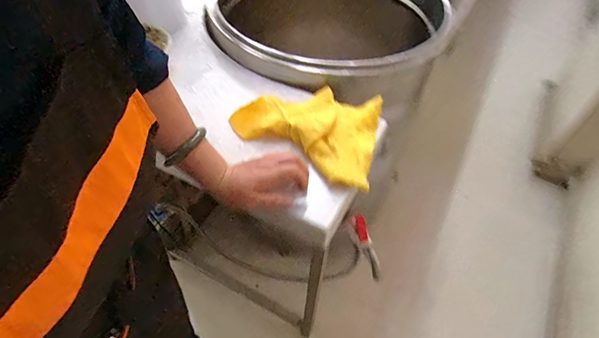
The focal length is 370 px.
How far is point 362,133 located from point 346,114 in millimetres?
49

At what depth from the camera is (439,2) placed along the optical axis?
884mm

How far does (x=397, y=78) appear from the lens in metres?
1.031

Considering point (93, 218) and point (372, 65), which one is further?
point (372, 65)

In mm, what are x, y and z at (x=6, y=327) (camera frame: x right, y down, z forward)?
(-145, 78, 185)

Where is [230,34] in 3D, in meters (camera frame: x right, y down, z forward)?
(-0.137, -0.266, 0.741)

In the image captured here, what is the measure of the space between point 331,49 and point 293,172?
88.6 cm

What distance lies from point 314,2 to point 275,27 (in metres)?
0.193

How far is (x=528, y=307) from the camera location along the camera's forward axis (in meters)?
1.604

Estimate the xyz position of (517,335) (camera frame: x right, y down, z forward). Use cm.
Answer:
(92.3, 70.3, 158.8)

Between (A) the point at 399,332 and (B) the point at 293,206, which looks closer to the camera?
(B) the point at 293,206

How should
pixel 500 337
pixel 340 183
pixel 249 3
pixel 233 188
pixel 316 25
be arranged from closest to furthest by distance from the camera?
1. pixel 233 188
2. pixel 340 183
3. pixel 316 25
4. pixel 249 3
5. pixel 500 337

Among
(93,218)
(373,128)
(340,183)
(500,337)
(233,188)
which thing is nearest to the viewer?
(93,218)

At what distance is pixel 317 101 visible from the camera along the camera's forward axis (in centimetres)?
67.7

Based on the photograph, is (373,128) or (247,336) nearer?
(373,128)

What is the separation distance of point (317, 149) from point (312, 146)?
10 mm

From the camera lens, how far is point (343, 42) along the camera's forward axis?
4.050 ft

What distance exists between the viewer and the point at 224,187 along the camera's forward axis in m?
0.505

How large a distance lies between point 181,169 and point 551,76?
1677 millimetres

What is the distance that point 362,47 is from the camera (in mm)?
1179

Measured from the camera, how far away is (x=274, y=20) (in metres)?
1.428

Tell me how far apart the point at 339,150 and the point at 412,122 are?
543 mm

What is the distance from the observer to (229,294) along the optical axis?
1.354 meters
